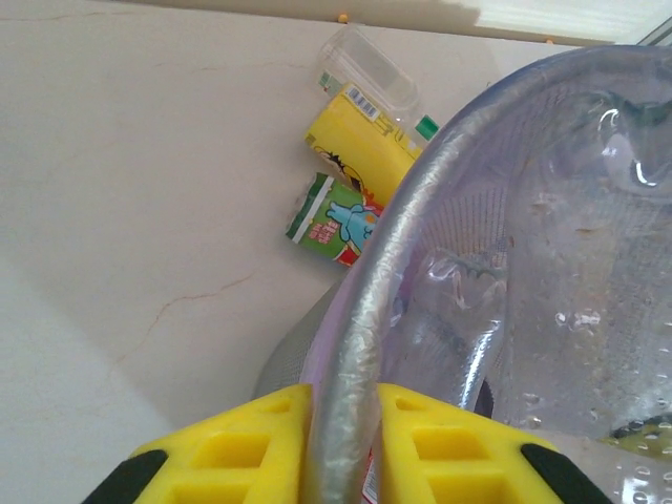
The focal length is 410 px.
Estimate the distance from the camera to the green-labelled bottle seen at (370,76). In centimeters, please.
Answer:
38.4 cm
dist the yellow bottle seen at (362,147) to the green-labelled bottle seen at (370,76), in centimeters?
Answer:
8.7 cm
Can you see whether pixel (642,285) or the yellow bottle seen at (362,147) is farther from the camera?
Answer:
The yellow bottle seen at (362,147)
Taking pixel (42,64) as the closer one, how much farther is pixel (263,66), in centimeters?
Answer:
7.2 cm
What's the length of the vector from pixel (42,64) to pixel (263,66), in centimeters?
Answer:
19.0 cm
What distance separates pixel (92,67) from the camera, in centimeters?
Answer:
35.8 cm
